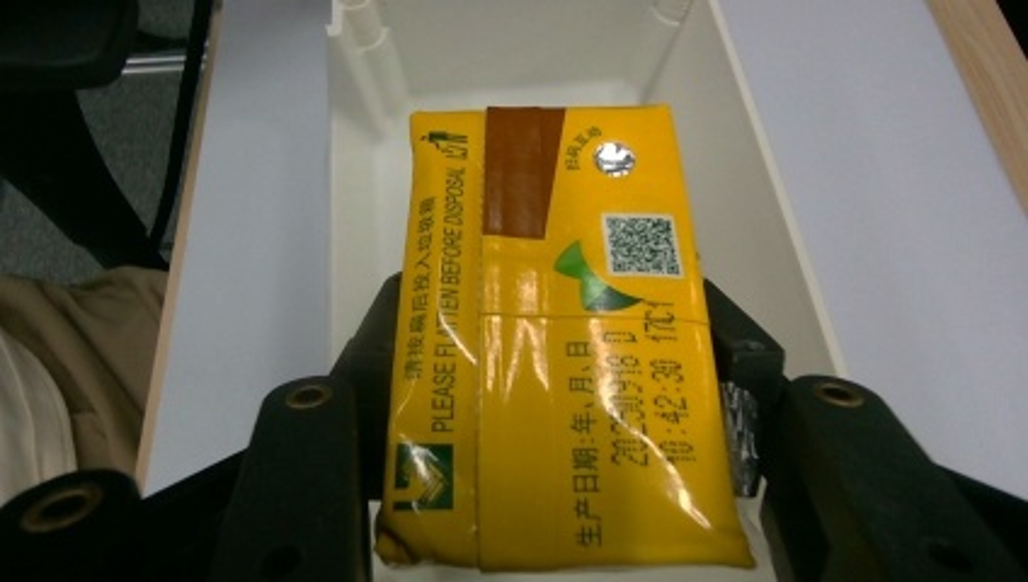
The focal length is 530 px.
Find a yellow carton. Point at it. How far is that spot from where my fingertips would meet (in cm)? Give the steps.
Where the fingertips would meet: at (554, 321), depth ~ 11.2 cm
Yellow carton: at (558, 471), depth ~ 6.9 cm
Ahead = object depth - fingertip depth = 6.9 - 11.2 = -4.3 cm
Right of the fingertips ~ -0.3 cm
Down from the fingertips ~ 1.7 cm
Straight-line distance = sqrt(ahead**2 + right**2 + down**2) = sqrt((-4.3)**2 + (-0.3)**2 + 1.7**2) = 4.6 cm
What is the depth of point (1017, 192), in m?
0.32
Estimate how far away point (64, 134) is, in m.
0.37
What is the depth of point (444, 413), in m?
0.07
